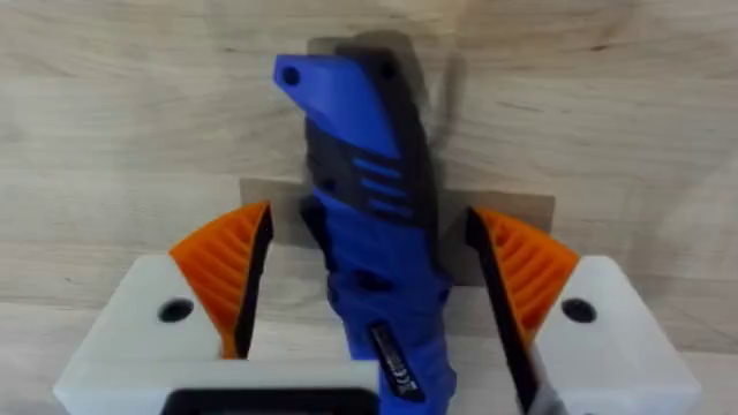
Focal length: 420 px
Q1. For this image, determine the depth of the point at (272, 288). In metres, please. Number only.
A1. 0.224

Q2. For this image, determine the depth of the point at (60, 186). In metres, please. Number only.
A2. 0.212

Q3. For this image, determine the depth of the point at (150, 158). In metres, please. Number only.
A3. 0.198

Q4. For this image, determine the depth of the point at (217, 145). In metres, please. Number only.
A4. 0.191

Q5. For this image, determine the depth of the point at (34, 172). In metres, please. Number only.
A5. 0.211

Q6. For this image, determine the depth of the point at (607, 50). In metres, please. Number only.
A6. 0.157

